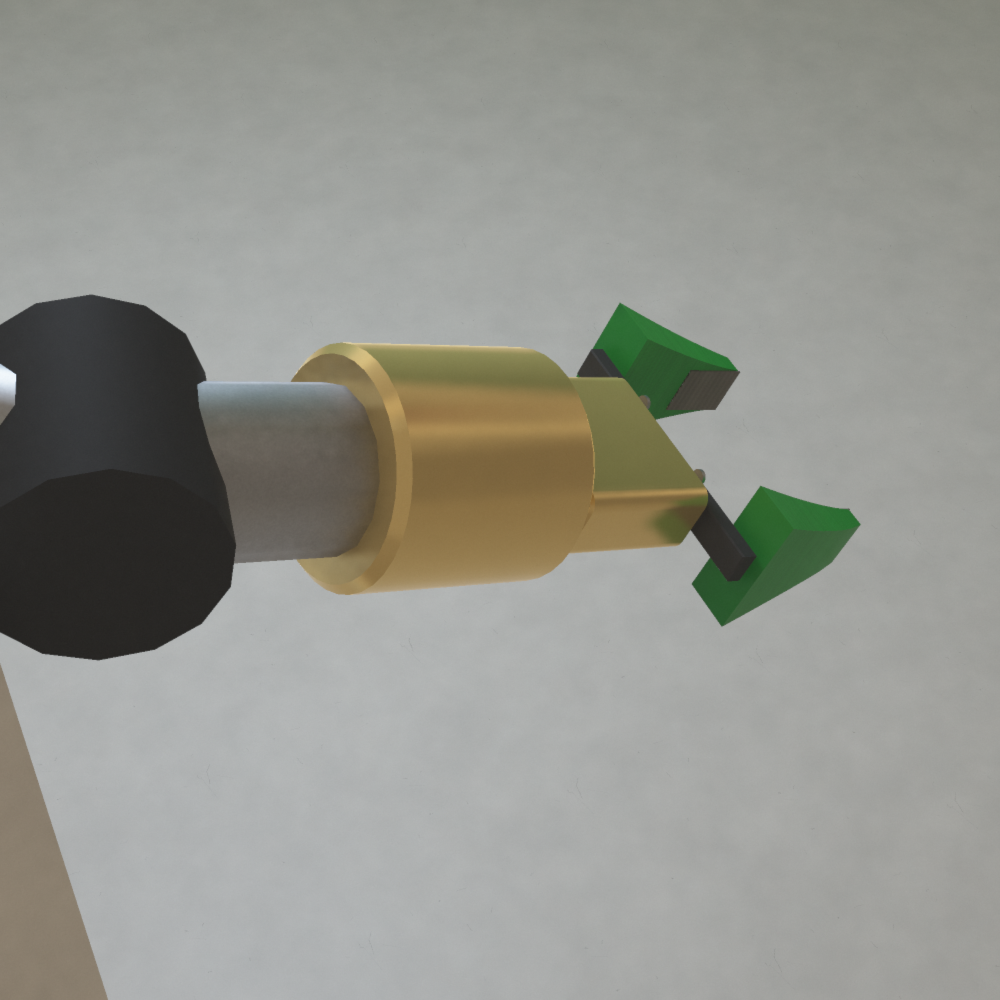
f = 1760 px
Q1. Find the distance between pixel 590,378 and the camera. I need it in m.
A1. About 0.558 metres from the camera.

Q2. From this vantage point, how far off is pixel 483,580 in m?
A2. About 0.505 metres.

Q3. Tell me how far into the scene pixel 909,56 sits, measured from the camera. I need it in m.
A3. 2.332 metres from the camera.

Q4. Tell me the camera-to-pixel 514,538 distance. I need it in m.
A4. The camera is 0.490 metres from pixel 514,538.

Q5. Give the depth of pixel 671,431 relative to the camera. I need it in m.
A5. Maybe 1.793 metres.

